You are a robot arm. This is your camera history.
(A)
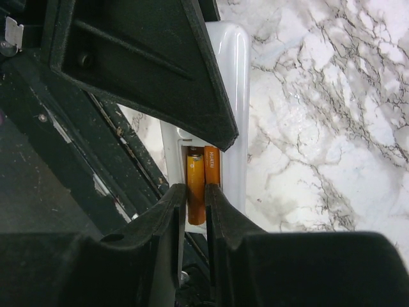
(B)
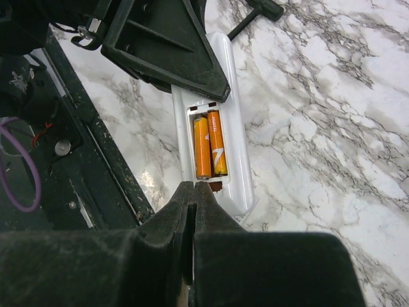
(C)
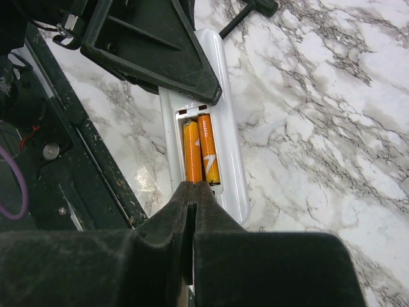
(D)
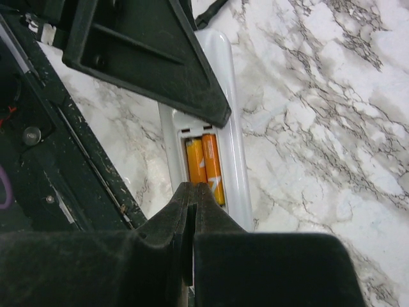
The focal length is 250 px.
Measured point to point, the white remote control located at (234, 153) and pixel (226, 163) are seven millimetres apart.
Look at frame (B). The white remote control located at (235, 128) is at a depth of one hundred sixty-nine millimetres.
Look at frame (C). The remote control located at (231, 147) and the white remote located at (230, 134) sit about eight millimetres from each other.
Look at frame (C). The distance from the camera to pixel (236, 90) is three hundred ninety-three millimetres.
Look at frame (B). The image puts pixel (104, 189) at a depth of four hundred three millimetres.
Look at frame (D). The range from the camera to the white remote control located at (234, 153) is one hundred forty-six millimetres.
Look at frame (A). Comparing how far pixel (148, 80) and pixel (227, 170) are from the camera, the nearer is pixel (148, 80).
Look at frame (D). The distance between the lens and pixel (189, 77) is one hundred thirty-two millimetres.
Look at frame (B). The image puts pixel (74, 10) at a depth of one hundred ninety-seven millimetres.
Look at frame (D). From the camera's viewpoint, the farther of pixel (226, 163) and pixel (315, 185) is pixel (315, 185).
